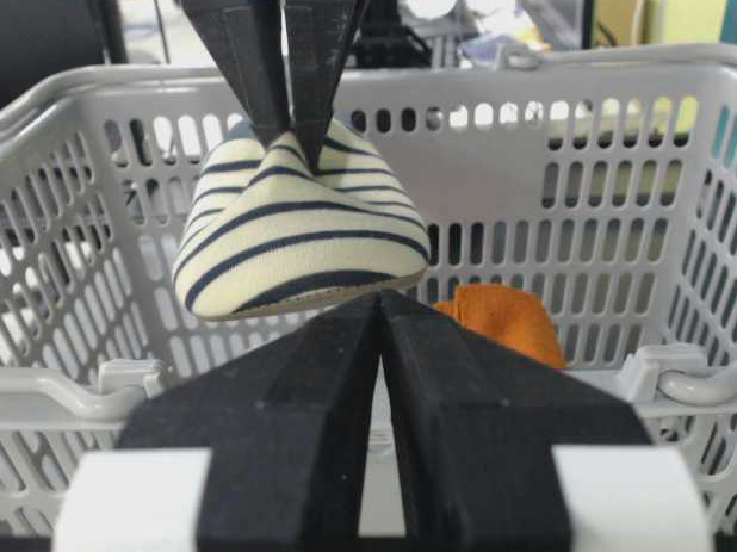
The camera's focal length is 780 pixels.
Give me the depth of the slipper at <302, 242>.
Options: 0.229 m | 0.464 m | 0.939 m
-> 0.229 m
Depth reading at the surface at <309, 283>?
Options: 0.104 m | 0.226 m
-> 0.226 m
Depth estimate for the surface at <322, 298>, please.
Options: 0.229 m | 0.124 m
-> 0.229 m
